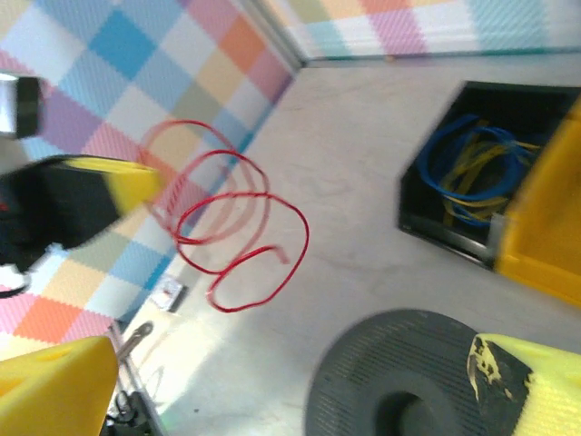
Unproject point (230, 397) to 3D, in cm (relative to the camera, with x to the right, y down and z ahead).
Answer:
(-7.9, 25.1, 50.0)

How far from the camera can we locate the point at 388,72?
0.620 meters

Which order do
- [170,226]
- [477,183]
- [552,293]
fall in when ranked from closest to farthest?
[552,293], [477,183], [170,226]

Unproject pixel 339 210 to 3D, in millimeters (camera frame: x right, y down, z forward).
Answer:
(81, -14, 539)

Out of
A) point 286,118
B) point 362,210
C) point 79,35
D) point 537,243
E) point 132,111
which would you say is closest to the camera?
point 537,243

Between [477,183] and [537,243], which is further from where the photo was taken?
[477,183]

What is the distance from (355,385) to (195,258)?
1.500 ft

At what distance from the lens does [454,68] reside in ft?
1.745

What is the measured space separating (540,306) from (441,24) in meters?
0.424

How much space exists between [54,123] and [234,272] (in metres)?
0.403

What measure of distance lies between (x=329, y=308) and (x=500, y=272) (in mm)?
209

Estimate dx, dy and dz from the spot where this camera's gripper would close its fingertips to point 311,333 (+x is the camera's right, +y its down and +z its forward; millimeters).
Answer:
(32, 115, 375)

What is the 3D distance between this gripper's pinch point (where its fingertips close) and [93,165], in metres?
0.236

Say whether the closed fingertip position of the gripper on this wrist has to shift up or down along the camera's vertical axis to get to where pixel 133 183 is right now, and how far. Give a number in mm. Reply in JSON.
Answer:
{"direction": "up", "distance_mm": 62}

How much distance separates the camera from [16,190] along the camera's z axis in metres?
0.227

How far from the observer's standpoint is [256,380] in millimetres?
486

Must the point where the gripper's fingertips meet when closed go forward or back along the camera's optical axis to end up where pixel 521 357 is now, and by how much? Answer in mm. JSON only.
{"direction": "back", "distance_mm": 18}

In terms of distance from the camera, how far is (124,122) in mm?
678

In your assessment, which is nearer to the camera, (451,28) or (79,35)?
(451,28)

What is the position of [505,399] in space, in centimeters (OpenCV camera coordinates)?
(4.9, 4.0, 7.9)

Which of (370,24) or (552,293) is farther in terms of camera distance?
(370,24)

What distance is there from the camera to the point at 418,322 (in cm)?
32.6

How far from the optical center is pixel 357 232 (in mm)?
500

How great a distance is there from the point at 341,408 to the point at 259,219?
0.374 m

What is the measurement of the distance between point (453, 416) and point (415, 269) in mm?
176

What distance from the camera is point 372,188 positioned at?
1.706 feet

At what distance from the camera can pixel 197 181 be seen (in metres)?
0.806
